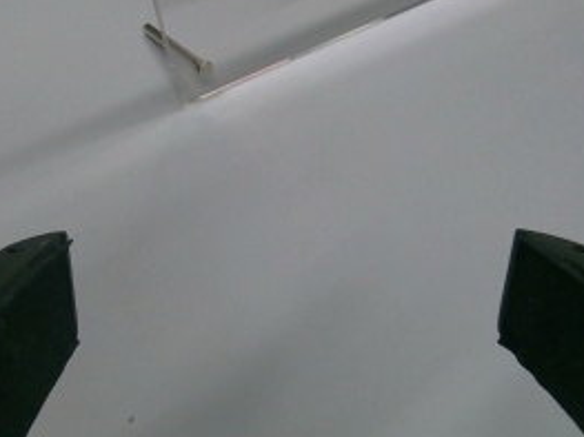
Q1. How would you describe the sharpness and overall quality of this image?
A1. The image is somewhat soft and grainy, with limited fine detail.

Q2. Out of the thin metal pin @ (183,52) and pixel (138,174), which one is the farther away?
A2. the thin metal pin @ (183,52)

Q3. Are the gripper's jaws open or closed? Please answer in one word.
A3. Open

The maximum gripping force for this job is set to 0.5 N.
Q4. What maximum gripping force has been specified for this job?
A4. The maximum gripping force specified for this job is 0.5 N.

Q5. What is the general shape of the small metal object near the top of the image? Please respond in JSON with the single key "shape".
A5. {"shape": "cylindrical"}

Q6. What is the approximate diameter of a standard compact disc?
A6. About 12 centimetres

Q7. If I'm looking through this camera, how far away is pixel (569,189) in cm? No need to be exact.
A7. around 20 centimeters

